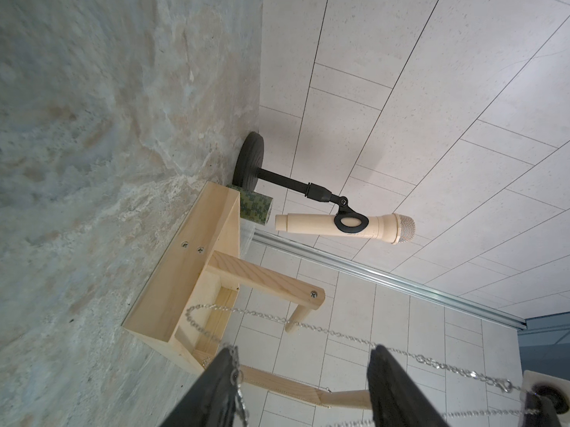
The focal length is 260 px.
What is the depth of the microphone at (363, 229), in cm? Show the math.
Real span: about 22.5 cm
Edges: (275, 229), (415, 229)
Span in the image = 415 - 275 = 140 px
Depth = focal length * real span / span in the image = 260 * 22.5 / 140 = 41.8 cm
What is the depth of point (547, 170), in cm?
42.1
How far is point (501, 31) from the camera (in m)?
0.305
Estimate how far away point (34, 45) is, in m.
0.087
